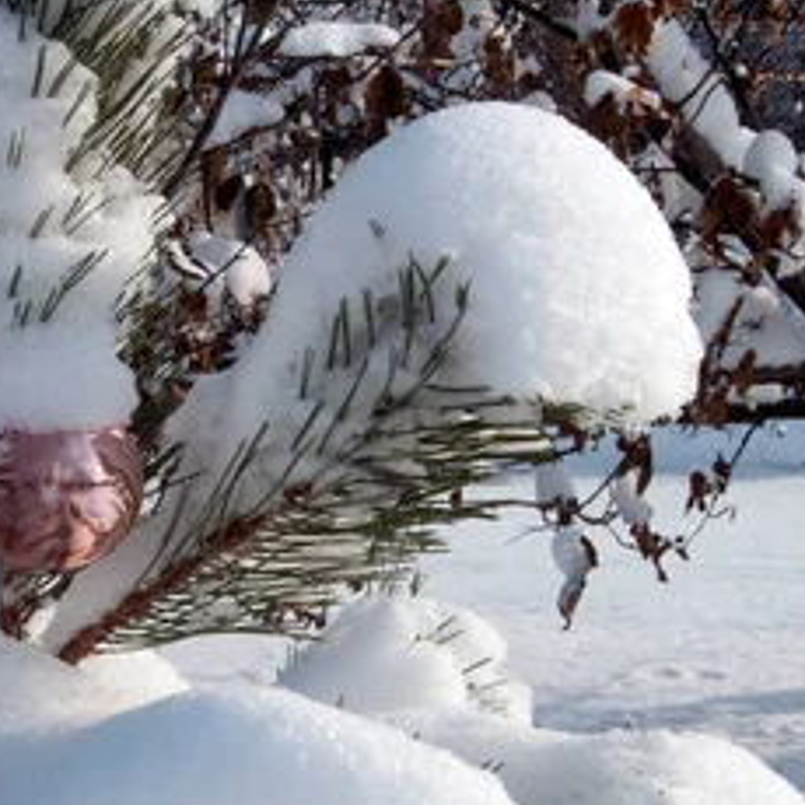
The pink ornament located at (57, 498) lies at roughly 1022 mm from the camera.
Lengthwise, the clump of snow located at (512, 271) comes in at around 192 mm.
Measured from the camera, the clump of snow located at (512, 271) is 984 mm away.
